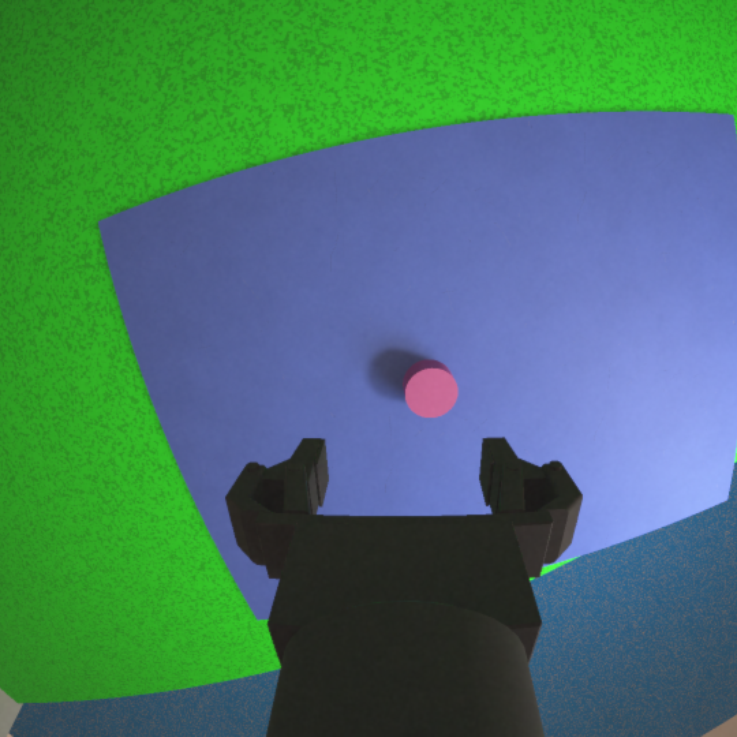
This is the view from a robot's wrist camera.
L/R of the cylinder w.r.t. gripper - right
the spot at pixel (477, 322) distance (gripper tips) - 21 cm
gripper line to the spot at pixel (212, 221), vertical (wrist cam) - up: 9 cm
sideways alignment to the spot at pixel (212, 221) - left: 15 cm
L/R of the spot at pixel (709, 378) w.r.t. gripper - right
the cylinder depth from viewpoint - 36 cm
